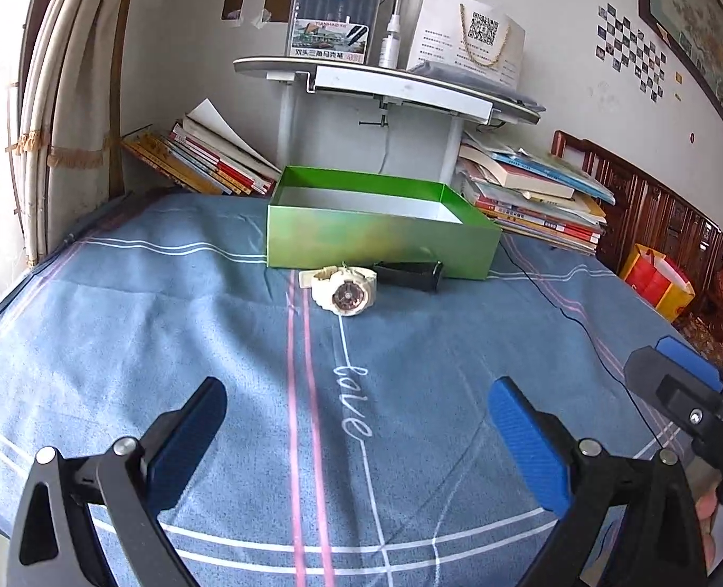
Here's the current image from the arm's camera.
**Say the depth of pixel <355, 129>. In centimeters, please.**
63.1 centimeters

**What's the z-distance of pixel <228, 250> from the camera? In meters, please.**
0.372 meters

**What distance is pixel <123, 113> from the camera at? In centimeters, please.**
38.6 centimeters

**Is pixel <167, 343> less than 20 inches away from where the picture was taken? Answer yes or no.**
Yes

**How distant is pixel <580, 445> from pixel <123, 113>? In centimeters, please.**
67.2 centimeters

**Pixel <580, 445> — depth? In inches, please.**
2.6 inches

